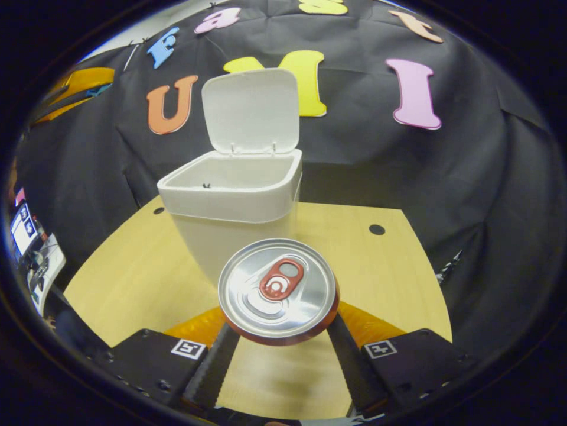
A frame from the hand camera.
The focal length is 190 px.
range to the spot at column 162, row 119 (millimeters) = 618
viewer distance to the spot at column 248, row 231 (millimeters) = 239
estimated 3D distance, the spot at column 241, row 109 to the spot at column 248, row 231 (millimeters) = 263
